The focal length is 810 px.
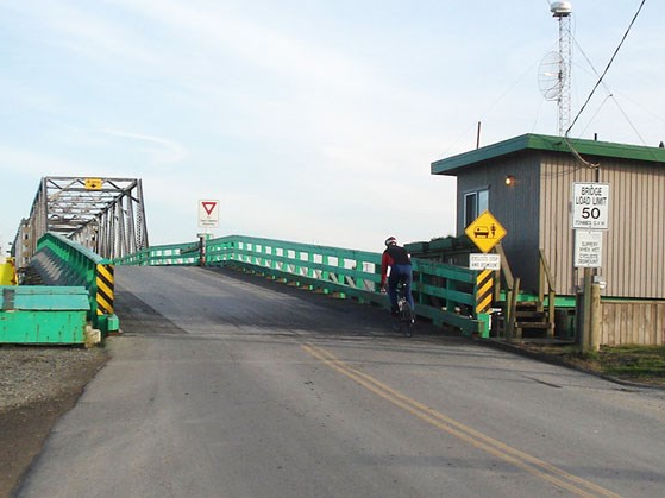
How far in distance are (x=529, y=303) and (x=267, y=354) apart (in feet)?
21.1

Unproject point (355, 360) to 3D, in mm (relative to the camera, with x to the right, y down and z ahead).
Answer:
(328, 1624, 11771)

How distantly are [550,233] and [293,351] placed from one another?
706 centimetres

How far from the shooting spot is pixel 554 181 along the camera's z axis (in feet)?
56.0

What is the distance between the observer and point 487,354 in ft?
43.7

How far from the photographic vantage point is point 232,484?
583cm

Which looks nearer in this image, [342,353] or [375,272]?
[342,353]

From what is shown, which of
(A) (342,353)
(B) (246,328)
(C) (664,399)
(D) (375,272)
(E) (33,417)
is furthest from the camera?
(D) (375,272)

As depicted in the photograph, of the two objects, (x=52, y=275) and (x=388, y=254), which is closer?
(x=388, y=254)

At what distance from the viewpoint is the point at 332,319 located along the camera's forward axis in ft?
56.1

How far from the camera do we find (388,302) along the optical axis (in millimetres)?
18987

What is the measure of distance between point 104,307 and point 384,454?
8.99 meters

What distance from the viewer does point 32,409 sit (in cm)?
868

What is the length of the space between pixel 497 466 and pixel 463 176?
14.4 m

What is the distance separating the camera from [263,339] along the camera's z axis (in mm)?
13803

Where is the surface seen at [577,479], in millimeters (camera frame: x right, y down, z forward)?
(1824, 1718, 6015)

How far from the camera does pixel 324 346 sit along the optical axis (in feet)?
43.2

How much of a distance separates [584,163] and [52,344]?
10.9 m

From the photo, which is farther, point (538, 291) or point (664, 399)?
point (538, 291)

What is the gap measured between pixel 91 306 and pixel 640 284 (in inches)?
456

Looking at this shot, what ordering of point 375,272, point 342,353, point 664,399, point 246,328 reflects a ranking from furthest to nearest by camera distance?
1. point 375,272
2. point 246,328
3. point 342,353
4. point 664,399

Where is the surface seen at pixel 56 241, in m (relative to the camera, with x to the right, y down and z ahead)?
(-8.04, -0.21, 23.72)

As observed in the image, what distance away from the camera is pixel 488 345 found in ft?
47.7
